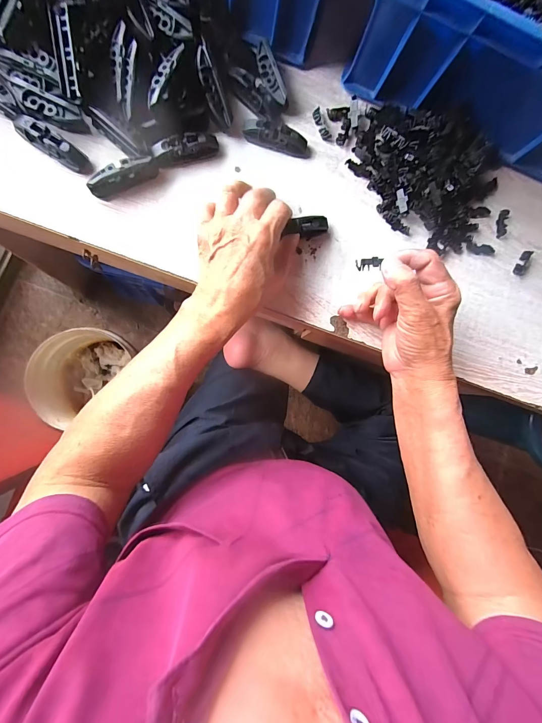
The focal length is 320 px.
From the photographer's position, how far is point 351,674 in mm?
173

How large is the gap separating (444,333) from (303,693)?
0.888ft

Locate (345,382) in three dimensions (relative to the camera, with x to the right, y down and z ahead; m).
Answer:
(0.132, 0.037, 0.565)

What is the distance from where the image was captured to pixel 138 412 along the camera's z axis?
302 millimetres

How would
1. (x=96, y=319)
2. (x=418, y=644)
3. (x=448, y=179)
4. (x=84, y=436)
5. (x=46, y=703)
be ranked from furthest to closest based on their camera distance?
(x=96, y=319) → (x=448, y=179) → (x=84, y=436) → (x=418, y=644) → (x=46, y=703)

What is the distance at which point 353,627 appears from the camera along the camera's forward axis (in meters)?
0.201

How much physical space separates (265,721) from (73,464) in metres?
0.233

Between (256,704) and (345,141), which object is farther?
(345,141)

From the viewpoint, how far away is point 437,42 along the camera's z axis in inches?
12.22

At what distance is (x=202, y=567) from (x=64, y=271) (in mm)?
902

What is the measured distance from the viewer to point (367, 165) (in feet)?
1.234

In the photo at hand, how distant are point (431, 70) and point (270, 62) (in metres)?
0.170

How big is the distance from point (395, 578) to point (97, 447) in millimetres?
278

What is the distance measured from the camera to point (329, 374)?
572 millimetres

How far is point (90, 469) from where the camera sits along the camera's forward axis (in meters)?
0.290

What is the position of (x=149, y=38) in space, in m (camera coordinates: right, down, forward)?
(-0.119, -0.316, 0.313)

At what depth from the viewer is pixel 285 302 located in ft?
1.167

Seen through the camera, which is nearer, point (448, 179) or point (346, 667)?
point (346, 667)

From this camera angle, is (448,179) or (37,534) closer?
(37,534)

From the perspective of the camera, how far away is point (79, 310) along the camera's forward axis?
102.8 cm

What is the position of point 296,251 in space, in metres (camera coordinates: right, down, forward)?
(0.029, -0.125, 0.362)

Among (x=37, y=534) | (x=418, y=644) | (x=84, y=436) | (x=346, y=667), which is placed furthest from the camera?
(x=84, y=436)

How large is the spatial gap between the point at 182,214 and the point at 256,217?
0.103 meters
